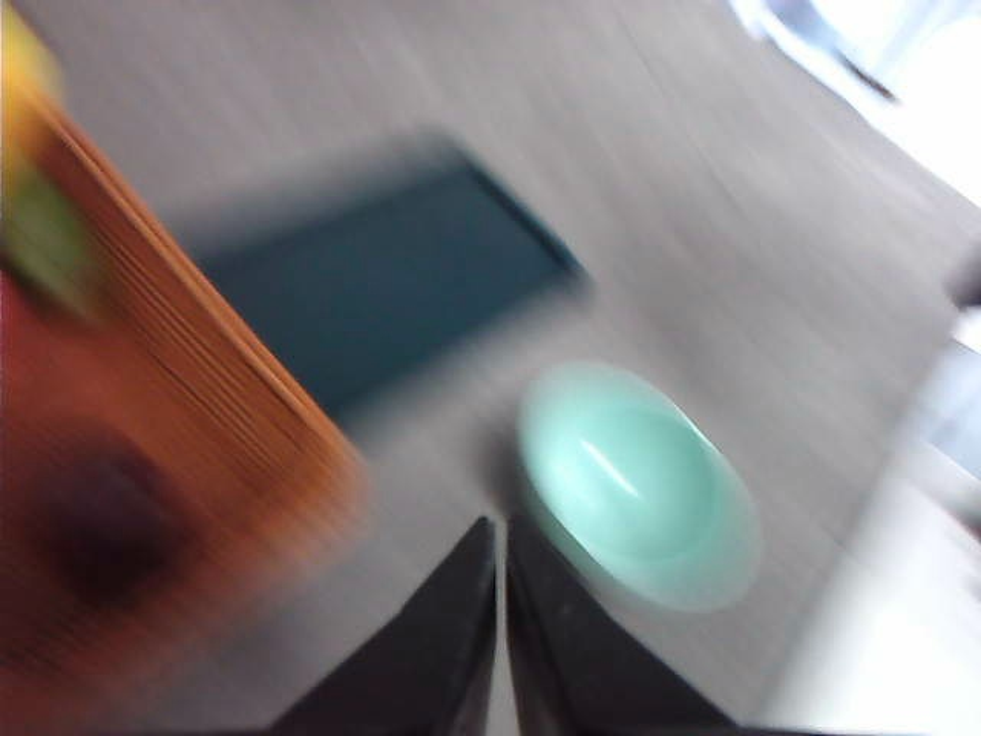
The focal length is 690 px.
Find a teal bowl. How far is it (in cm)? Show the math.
Pixel: (621, 468)
Edge pixels: (532, 387), (747, 588)
Apparent span = √((747 - 532)² + (588 - 387)²) = 294 px
True span ≈ 18.6 cm
Depth = focal length × true span / apparent span = 690 × 18.6 / 294 = 43.7 cm
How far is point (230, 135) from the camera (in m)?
0.532
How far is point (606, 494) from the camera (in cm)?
44.4
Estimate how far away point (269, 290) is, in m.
0.456
